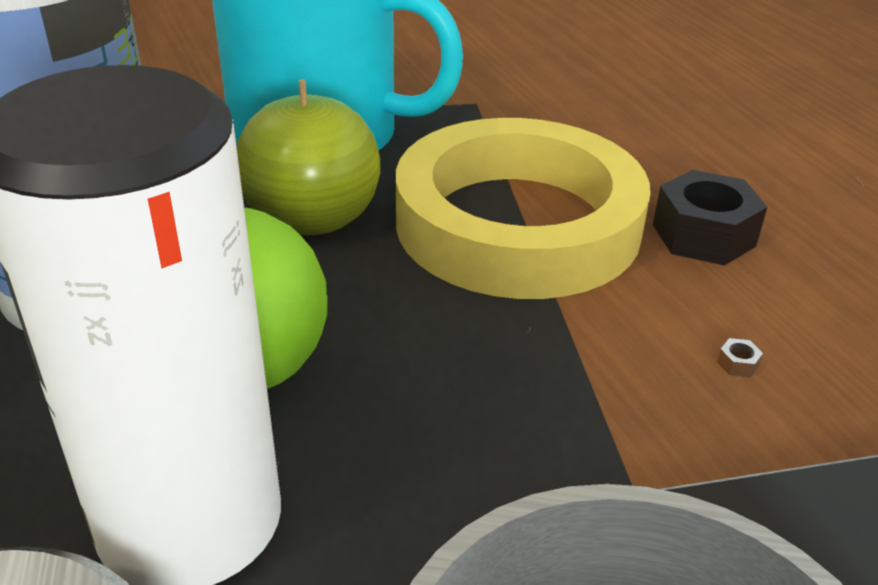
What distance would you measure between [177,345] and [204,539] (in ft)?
0.21

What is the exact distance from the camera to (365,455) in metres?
0.29

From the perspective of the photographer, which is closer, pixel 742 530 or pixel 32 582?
pixel 742 530

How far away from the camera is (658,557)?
149 millimetres

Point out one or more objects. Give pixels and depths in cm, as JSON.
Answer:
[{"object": "mug", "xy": [327, 57], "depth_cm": 40.4}]

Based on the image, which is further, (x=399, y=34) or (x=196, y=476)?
(x=399, y=34)

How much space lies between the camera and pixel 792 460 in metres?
0.30

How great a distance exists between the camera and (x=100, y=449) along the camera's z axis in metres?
0.21

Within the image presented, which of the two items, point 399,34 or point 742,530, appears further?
point 399,34

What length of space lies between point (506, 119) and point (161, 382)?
264 millimetres

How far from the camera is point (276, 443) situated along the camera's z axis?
0.975ft

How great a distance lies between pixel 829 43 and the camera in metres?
0.57

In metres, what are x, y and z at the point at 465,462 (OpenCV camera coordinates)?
(0.009, 0.054, 0.292)

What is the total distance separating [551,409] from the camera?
31.2 centimetres

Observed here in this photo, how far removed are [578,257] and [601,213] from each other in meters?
0.03

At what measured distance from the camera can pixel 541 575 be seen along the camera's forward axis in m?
0.15

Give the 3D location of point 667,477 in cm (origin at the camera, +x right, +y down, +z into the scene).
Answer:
(7.2, 5.8, 29.0)

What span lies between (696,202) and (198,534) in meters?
0.26
